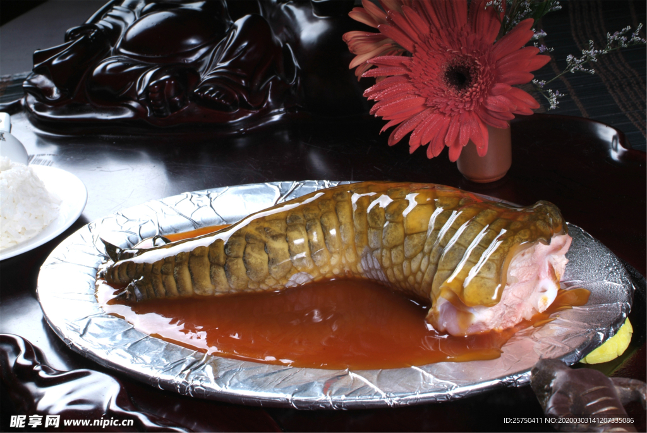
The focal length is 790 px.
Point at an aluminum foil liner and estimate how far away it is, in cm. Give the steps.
Position in the image: (282, 380)
Endpoints: (37, 294), (603, 339)
Size in pixels = sqrt((603 - 37)**2 + (339 - 294)**2) = 568 px
Actual size ~ 35.5 cm
Depth = focal length * actual size / size in pixels = 790 * 35.5 / 568 = 49.4 cm
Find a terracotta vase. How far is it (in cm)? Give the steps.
Position in the image: (490, 159)
Endpoints: (465, 177), (510, 138)
Size in pixels = sqrt((510 - 465)**2 + (177 - 138)**2) = 60 px
Actual size ~ 4.8 cm
Depth = focal length * actual size / size in pixels = 790 * 4.8 / 60 = 63.2 cm
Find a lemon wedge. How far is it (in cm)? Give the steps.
Position in the image: (611, 346)
Endpoints: (584, 363), (632, 329)
Size in pixels = sqrt((632 - 584)**2 + (363 - 329)**2) = 59 px
Actual size ~ 3.6 cm
Depth = focal length * actual size / size in pixels = 790 * 3.6 / 59 = 48.2 cm
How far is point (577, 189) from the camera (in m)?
0.64
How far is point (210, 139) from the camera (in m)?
0.81
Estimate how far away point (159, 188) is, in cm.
73.7
